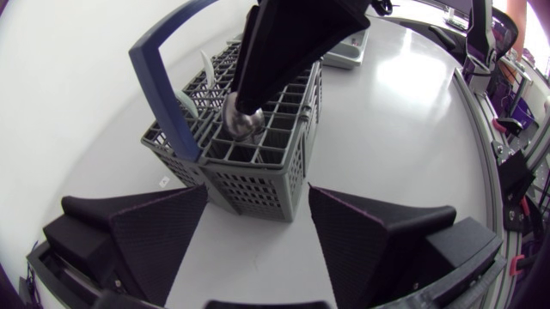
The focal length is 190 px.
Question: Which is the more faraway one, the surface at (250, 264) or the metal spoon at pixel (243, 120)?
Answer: The surface at (250, 264).

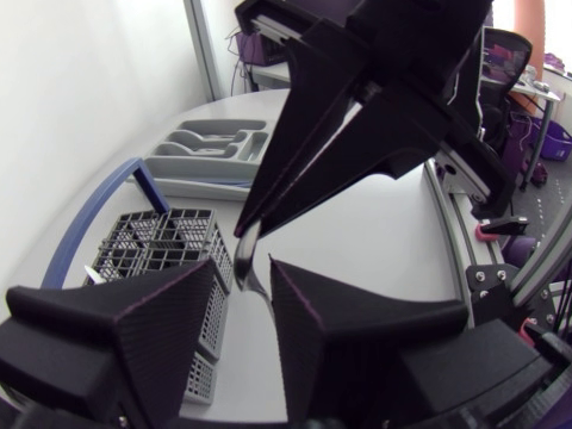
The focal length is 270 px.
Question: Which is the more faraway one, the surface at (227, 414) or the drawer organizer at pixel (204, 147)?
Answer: The drawer organizer at pixel (204, 147).

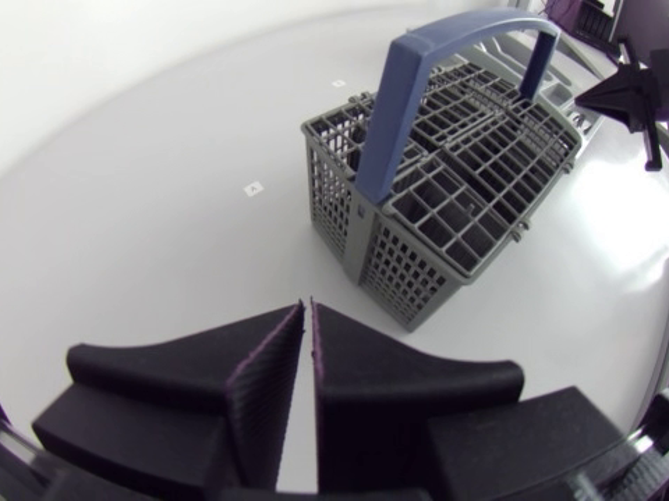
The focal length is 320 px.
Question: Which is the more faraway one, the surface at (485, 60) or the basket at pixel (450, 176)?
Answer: The surface at (485, 60).

